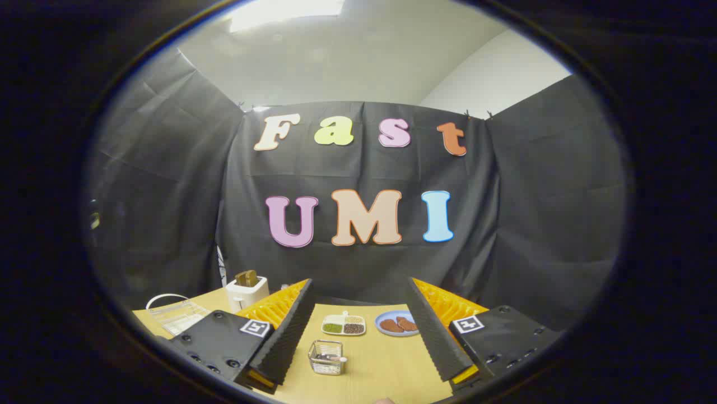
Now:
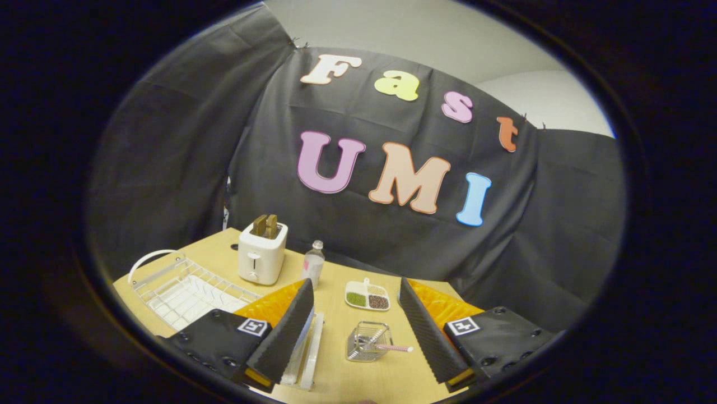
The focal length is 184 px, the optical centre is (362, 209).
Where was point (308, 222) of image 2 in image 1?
[290, 274]
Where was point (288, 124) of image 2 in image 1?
[253, 193]
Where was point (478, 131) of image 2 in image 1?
[421, 149]
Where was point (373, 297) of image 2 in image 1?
[349, 325]
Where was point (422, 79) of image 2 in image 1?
[354, 118]
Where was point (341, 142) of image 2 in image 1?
[298, 201]
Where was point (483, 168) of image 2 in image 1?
[437, 182]
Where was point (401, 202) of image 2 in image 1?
[363, 240]
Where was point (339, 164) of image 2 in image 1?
[301, 220]
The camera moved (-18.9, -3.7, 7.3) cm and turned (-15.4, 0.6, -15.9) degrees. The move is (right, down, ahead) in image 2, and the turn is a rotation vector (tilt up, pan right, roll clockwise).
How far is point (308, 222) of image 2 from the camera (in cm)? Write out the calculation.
Same point in image 1: (290, 274)
Lens distortion: too large to triangulate
Depth ≈ 83.1 cm
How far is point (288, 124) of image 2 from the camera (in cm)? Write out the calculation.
Same point in image 1: (253, 193)
Lens distortion: too large to triangulate
Depth ≈ 76.4 cm
